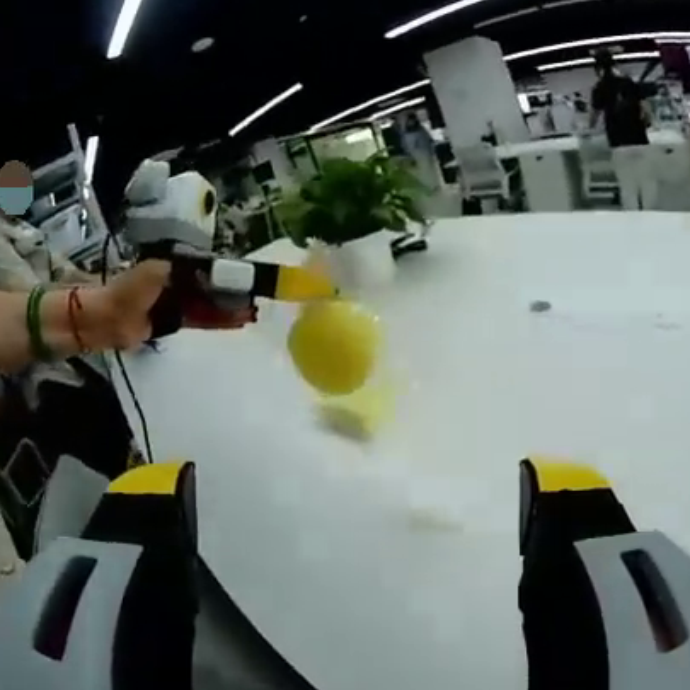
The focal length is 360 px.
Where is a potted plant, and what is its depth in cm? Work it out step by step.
Pixel: (363, 201)
Edges: (326, 249), (407, 168)
Apparent size = sqrt((407 - 326)**2 + (249 - 168)**2) = 115 px
Real size ~ 27.5 cm
Distance = focal length * real size / apparent size = 360 * 27.5 / 115 = 86.1 cm
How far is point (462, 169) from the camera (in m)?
3.473
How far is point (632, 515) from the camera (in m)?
0.206
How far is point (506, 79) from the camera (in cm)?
436.1
